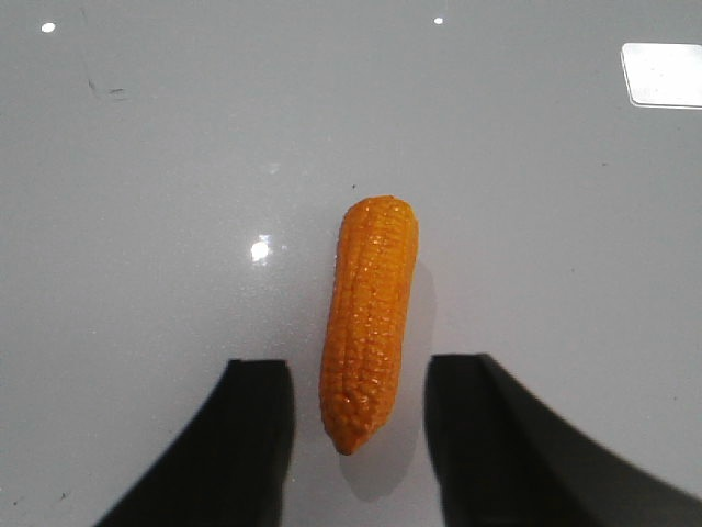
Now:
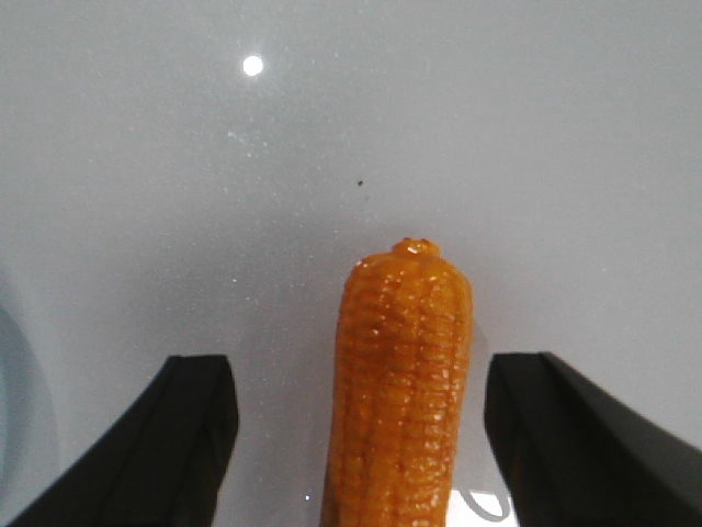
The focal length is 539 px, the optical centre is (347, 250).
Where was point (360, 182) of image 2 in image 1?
[353, 186]
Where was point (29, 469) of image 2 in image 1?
[121, 347]
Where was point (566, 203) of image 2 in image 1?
[481, 199]
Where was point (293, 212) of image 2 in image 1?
[310, 202]
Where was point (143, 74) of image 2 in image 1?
[222, 130]
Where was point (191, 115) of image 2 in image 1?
[250, 151]
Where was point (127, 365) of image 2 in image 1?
[196, 285]
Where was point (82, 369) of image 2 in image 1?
[166, 287]
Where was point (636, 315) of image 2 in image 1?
[527, 259]
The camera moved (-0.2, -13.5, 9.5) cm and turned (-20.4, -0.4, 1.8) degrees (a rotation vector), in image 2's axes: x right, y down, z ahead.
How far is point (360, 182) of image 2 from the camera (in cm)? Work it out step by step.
Match in image 1: (353, 186)
Lens distortion: small
Corrected for the turn = (353, 186) rotated by (20.4, 0.4, -1.8) degrees = (352, -27)
Parallax in y = -27 − 182 = -209 px
Pixels from centre = -27 − 250 = -277 px
Depth = (focal length × move down − pixels from centre × move ahead) / parallax = (539 × (-13.5) − (-277) × 9.5) / (-209) = (-7276.5 − (-2631.5)) / (-209) = -4645 / (-209) = 22.2 cm
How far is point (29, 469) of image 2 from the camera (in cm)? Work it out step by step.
Match in image 1: (121, 347)
Lens distortion: small
Corrected for the turn = (121, 347) rotated by (20.4, 0.4, -1.8) degrees = (126, 160)
Parallax in y = 160 − 469 = -309 px
Pixels from centre = 160 − 250 = -90 px
Depth = (focal length × move down − pixels from centre × move ahead) / parallax = (539 × (-13.5) − (-90) × 9.5) / (-309) = (-7276.5 − (-855)) / (-309) = -6421.5 / (-309) = 20.8 cm
